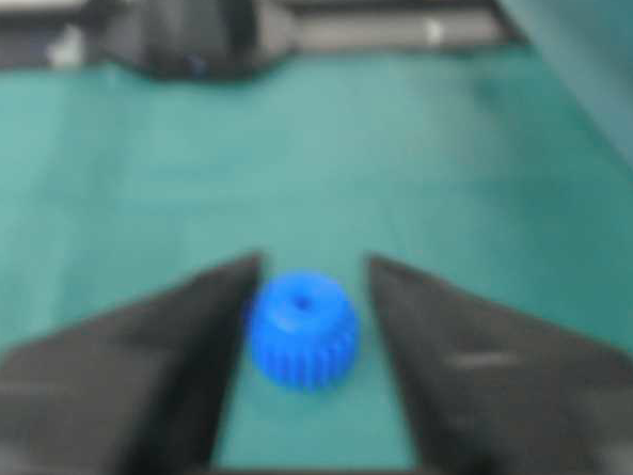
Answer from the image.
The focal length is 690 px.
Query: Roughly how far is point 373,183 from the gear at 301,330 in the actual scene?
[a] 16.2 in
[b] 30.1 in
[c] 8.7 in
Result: [c] 8.7 in
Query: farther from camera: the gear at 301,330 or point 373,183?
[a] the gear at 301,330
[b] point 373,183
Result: [b] point 373,183
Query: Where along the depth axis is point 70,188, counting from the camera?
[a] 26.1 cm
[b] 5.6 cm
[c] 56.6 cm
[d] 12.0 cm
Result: [c] 56.6 cm
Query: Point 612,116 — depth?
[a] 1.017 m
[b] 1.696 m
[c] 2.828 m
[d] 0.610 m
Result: [d] 0.610 m
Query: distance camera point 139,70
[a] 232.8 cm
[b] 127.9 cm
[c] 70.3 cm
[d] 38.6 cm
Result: [c] 70.3 cm
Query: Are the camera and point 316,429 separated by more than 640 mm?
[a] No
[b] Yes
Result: [a] No
